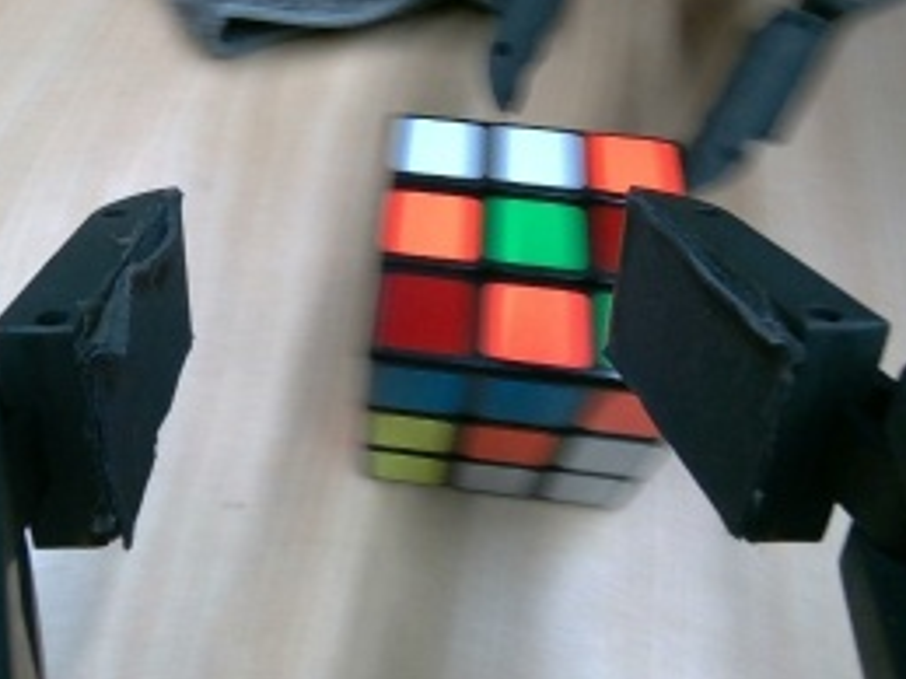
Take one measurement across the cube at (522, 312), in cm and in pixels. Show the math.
Actual size ~ 7.5 cm
Endpoints: (511, 493), (535, 130)
Apparent size = sqrt((535 - 511)**2 + (493 - 130)**2) = 364 px
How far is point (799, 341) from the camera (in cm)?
6.7
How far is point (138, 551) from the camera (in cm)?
15.8
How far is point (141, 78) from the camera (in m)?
0.243
